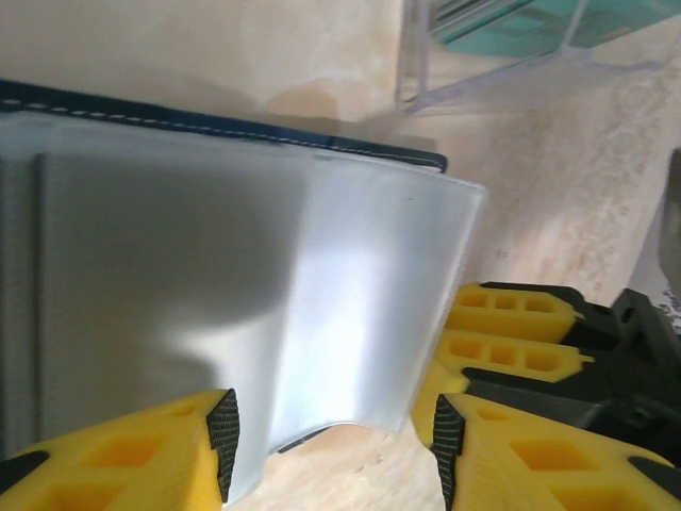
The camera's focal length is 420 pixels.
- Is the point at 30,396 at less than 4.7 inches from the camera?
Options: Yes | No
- Yes
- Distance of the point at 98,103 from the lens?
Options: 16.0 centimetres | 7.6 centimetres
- 7.6 centimetres
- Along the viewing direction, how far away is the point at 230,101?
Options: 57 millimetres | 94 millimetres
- 94 millimetres
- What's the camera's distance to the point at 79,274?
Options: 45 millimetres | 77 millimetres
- 77 millimetres
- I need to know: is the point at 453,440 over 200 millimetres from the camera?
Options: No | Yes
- No
